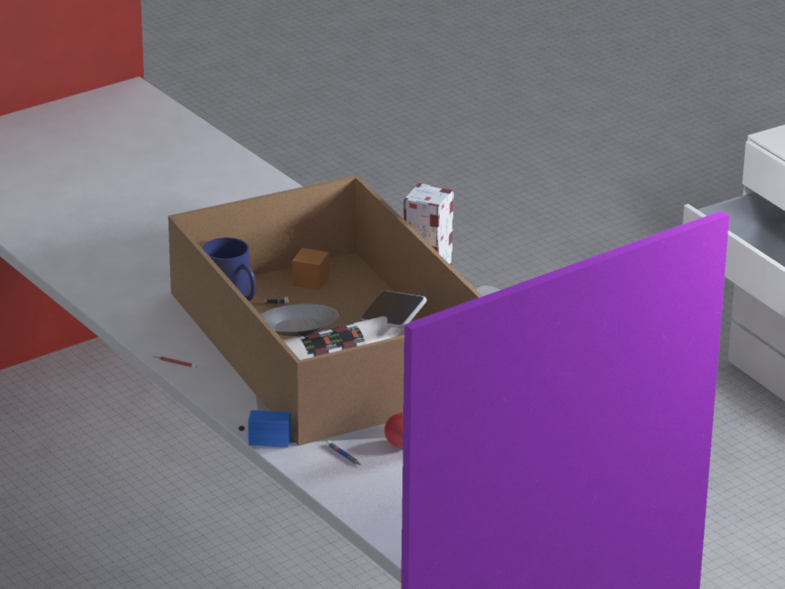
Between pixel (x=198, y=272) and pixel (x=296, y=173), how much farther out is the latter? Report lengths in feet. 6.5
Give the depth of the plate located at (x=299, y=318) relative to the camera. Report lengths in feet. 16.6
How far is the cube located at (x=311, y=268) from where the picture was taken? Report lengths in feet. 17.3
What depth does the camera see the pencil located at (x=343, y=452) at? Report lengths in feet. 15.7
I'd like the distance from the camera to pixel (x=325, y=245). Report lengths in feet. 17.7
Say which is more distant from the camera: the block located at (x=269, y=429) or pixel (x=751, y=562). pixel (x=751, y=562)
